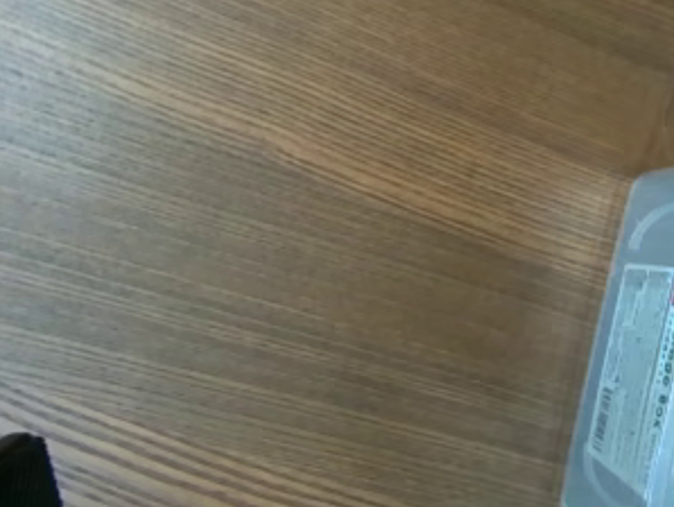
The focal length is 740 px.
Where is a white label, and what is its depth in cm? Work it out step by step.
Position in the image: (657, 288)
Edges: (616, 473), (660, 267)
Apparent span = sqrt((660 - 616)^2 + (473 - 267)^2) = 211 px
True span ≈ 7.9 cm
Depth = focal length * true span / apparent span = 740 * 7.9 / 211 = 27.7 cm
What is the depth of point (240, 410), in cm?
30.7
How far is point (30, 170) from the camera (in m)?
0.292
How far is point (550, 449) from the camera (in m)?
0.331
